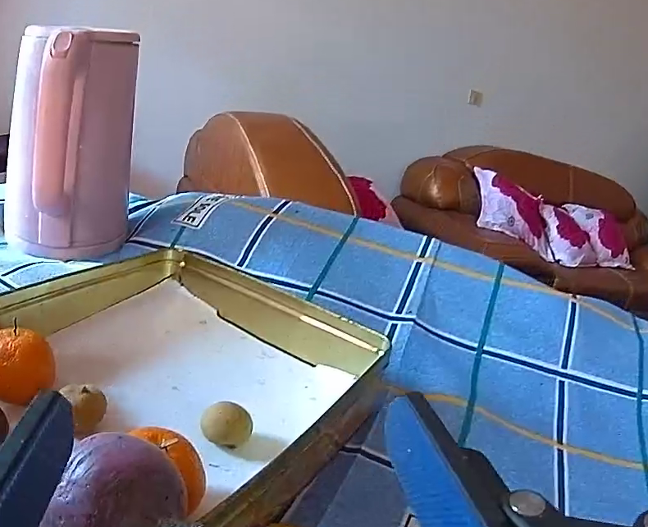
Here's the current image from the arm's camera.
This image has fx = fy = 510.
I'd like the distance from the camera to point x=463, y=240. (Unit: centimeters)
224 cm
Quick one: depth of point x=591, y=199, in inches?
115 in
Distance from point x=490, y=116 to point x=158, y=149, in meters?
1.95 m
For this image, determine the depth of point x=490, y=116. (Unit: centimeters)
288 cm
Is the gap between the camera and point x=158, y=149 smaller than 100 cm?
No
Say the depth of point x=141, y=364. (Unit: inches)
12 in
